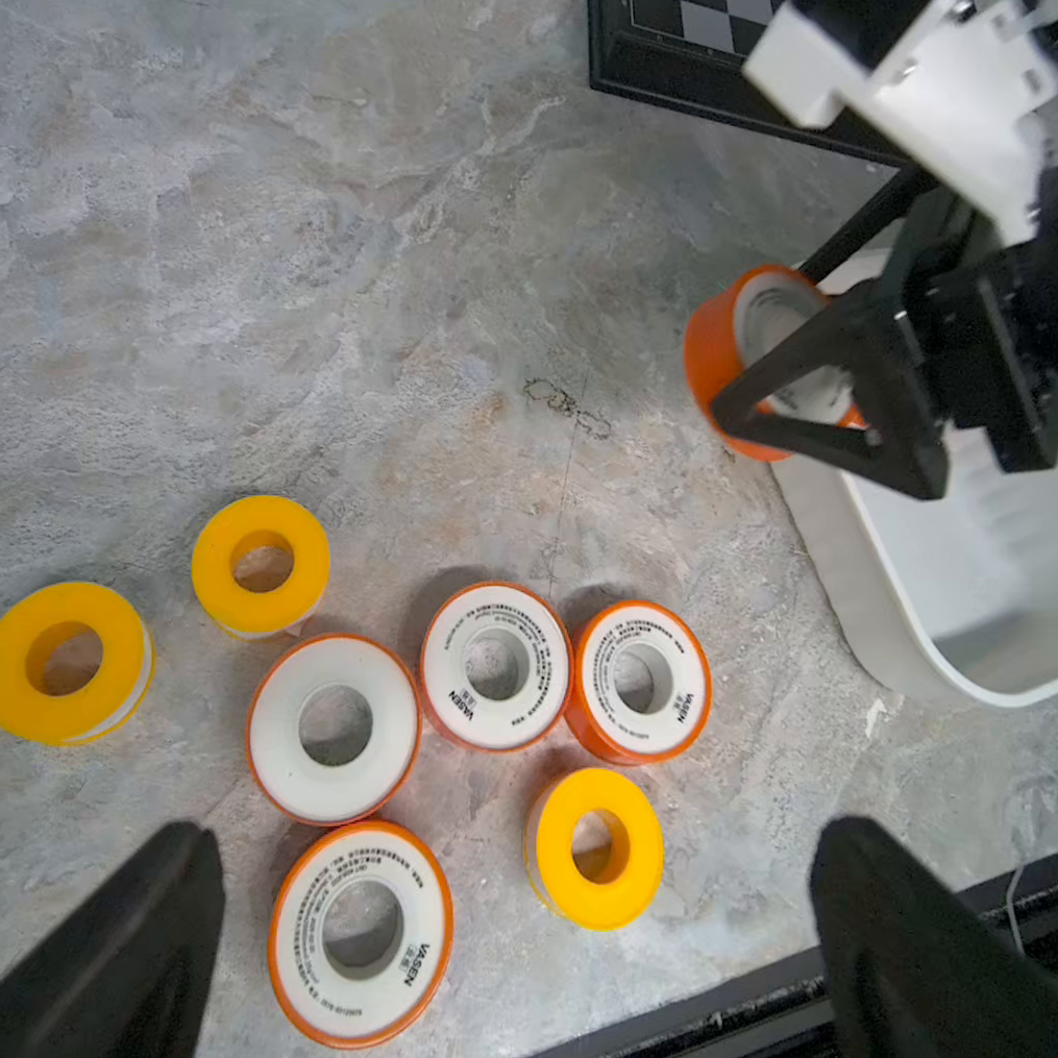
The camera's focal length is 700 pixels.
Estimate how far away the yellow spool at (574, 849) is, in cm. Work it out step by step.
Physical size ≈ 6.2 cm
Edge pixels: (524, 849), (663, 849)
Size in pixels = 663 − 524 = 139 px
Distance from the camera = focal length × physical size ÷ size in pixels = 700 × 6.2 ÷ 139 = 31.2 cm
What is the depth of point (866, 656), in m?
0.380
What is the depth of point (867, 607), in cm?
36.9
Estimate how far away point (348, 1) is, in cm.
50.6
